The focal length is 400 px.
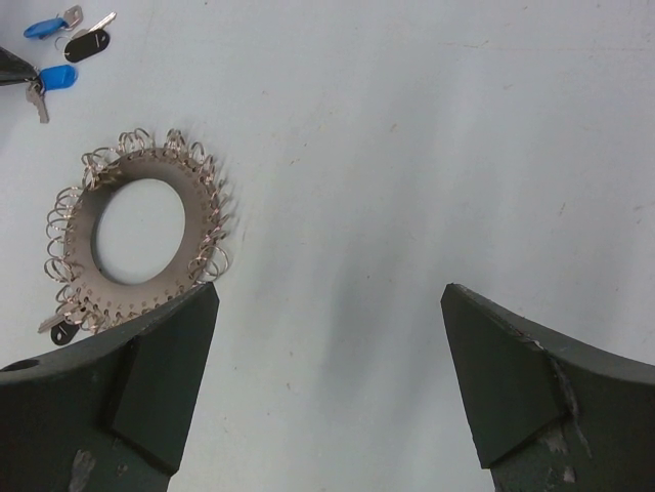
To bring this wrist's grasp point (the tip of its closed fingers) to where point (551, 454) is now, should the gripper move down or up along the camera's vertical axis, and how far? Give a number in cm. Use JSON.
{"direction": "down", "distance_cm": 2.4}

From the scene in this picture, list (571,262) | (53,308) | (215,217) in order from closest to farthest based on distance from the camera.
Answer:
(571,262) < (215,217) < (53,308)

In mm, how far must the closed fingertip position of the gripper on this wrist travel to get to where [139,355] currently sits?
73

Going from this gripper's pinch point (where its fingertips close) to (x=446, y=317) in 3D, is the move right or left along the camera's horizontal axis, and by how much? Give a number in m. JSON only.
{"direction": "right", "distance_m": 0.044}

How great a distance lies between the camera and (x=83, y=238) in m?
0.322

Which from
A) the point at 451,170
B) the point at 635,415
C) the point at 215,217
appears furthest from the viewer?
the point at 215,217

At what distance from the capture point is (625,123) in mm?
236

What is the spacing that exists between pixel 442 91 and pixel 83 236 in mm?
298

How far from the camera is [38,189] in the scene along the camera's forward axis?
35.2 centimetres

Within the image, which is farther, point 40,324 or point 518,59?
point 40,324

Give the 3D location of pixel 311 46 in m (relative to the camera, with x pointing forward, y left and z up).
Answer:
(0.307, 0.016, 0.155)

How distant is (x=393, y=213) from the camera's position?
0.262 meters

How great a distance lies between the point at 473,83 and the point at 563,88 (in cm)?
5.5

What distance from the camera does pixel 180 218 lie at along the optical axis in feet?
1.004

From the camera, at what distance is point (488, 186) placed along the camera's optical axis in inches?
9.84

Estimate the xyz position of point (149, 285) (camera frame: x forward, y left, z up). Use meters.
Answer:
(0.297, 0.136, -0.028)

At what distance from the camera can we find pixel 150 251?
307 millimetres

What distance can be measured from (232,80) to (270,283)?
169 millimetres

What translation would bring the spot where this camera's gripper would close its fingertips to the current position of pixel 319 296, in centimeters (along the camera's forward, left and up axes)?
(11.5, 0.7, -1.5)

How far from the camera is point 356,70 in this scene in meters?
0.292

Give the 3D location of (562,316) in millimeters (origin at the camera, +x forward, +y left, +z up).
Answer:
(224, -130, -38)

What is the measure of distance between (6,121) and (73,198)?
0.417ft

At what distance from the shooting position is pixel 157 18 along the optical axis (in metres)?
0.357

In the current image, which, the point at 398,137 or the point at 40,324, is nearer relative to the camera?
the point at 398,137

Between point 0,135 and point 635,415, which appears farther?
point 0,135

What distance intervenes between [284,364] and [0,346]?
0.251m

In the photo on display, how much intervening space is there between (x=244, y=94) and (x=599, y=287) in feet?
0.910
